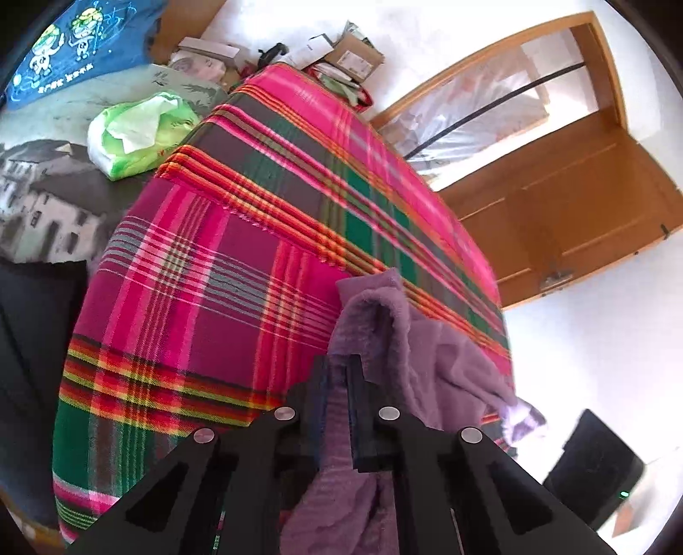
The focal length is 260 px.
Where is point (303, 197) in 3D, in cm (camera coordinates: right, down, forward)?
(-2.9, -7.4, 19.4)

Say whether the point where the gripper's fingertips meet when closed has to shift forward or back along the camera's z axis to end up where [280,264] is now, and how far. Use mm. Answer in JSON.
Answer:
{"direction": "forward", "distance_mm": 29}

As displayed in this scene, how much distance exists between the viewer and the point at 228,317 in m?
0.125

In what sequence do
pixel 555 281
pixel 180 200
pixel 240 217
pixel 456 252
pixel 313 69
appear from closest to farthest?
pixel 180 200 → pixel 240 217 → pixel 456 252 → pixel 313 69 → pixel 555 281

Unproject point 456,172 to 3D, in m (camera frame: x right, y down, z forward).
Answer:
(0.823, -0.858, 1.591)

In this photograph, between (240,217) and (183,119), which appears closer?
(240,217)

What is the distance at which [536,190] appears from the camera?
3.595ft

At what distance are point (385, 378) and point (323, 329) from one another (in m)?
0.053

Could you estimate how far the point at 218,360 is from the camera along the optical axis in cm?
11.4

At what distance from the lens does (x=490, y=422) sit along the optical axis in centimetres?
34.0

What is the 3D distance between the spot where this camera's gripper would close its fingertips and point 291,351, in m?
0.031

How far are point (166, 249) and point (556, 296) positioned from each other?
1.559 metres

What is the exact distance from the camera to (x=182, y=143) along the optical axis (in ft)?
0.427

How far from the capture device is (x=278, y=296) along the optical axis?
5.94 inches

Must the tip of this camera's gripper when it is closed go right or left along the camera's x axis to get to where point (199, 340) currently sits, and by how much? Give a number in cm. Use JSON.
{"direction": "left", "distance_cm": 6.6}

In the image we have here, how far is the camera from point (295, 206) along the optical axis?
0.606 feet

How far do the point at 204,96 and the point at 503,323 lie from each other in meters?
0.821

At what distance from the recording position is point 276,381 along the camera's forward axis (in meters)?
0.132

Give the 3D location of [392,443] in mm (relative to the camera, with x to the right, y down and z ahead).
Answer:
(16, 45, 69)

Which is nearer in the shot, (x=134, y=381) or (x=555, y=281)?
(x=134, y=381)

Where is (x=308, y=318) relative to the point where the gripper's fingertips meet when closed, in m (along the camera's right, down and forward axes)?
(-0.020, -0.020, 0.031)

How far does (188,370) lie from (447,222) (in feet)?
1.640

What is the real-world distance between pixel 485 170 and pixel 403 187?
1.559 metres

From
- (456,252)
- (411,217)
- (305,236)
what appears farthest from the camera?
(456,252)

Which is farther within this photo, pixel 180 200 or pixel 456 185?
pixel 456 185

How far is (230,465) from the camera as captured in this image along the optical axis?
0.199ft

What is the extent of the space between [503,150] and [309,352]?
1.933m
